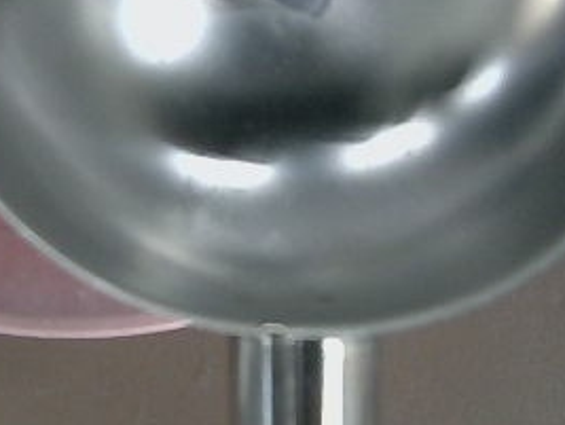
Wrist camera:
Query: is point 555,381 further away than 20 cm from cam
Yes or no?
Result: yes
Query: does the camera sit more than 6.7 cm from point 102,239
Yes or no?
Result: yes
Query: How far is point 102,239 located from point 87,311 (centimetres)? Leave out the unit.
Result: 6.8
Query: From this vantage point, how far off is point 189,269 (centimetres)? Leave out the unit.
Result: 11.4
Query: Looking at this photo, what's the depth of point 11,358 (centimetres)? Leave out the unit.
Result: 27.1
